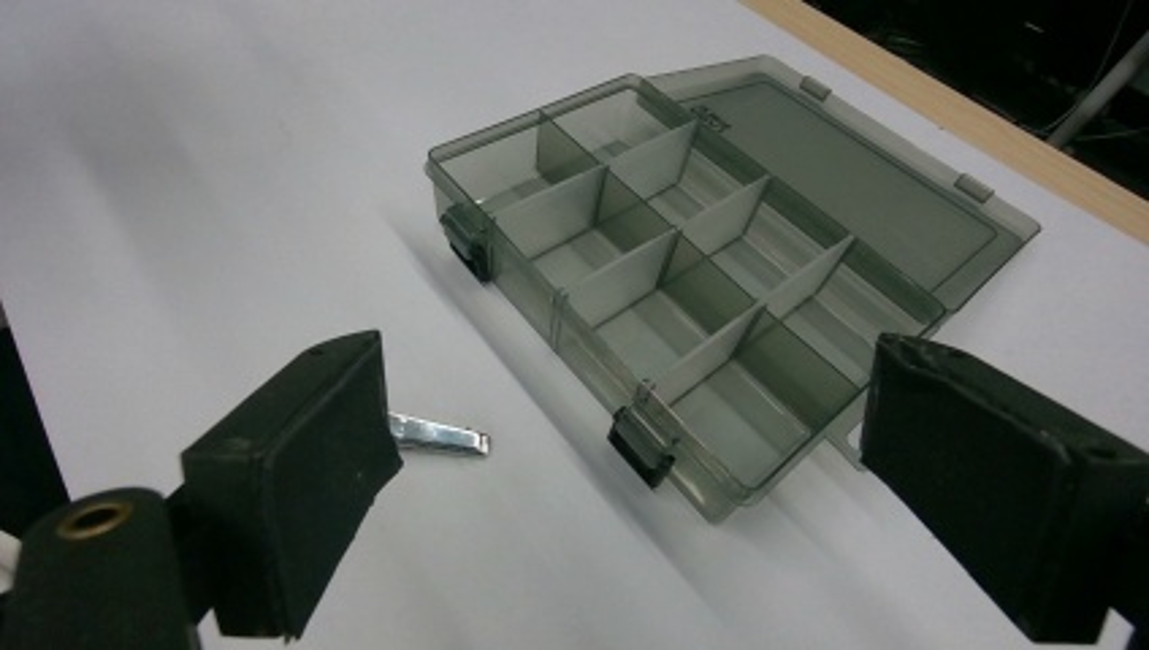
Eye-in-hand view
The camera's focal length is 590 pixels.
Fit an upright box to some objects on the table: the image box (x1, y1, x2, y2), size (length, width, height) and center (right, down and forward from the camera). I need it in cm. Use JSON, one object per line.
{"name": "clear plastic compartment box", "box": [428, 57, 1038, 523], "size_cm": [28.0, 20.0, 4.3], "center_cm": [9.3, -5.9, 29.5]}

